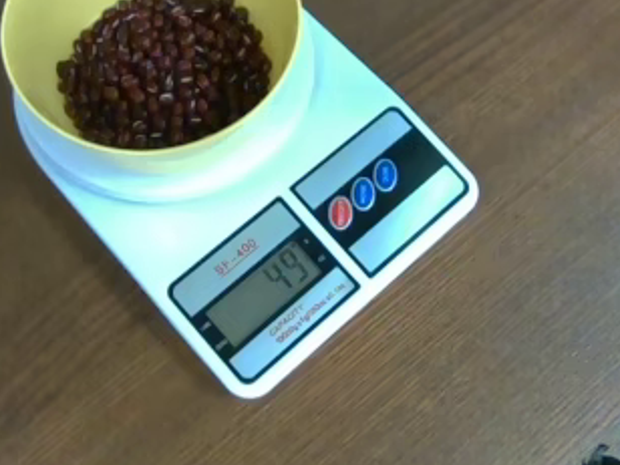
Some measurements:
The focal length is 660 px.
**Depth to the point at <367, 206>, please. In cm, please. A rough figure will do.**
~31 cm

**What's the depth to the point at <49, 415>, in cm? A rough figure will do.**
~28 cm

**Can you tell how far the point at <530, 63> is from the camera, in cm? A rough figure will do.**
~36 cm

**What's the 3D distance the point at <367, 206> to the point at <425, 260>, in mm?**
~41 mm

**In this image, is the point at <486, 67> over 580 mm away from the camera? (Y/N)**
N

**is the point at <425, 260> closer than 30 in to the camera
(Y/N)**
Y

